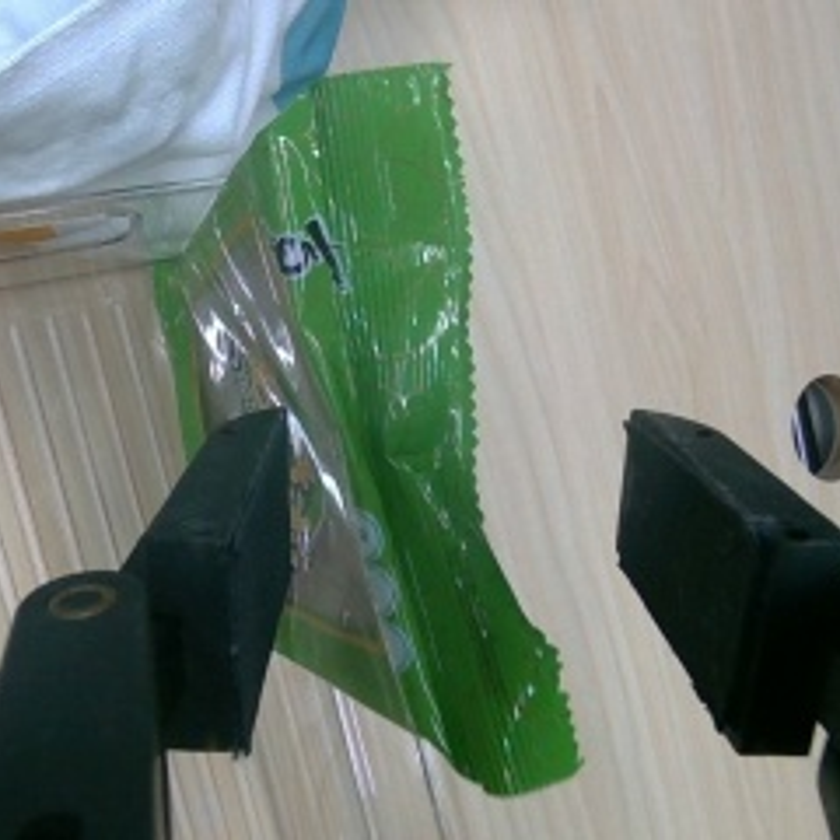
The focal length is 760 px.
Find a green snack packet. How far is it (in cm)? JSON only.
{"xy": [313, 292], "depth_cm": 12.2}
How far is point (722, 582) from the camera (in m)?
0.08
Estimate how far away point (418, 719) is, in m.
0.13
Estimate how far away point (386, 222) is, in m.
0.12
